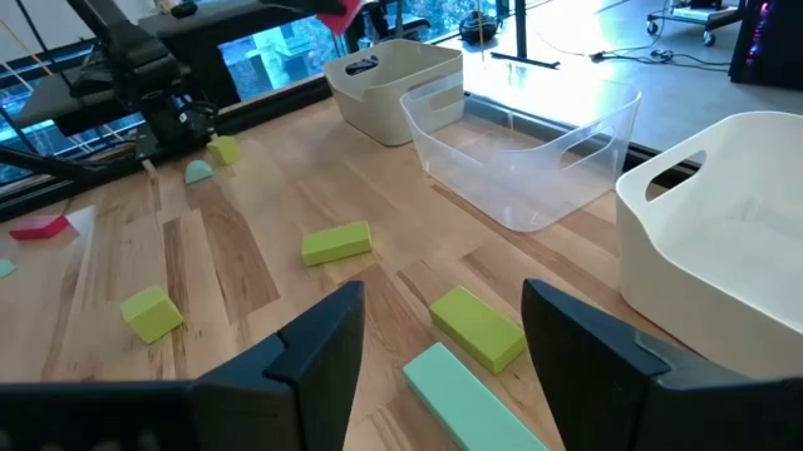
Left/right direction to push the small yellow-green block at 330,244 to the teal block at 483,426: right.
the small yellow-green block at 330,244 is the destination; in depth from the camera, the teal block at 483,426 goes farther
Vertical direction in the photo, the teal block at 483,426 to the small yellow-green block at 330,244: up.
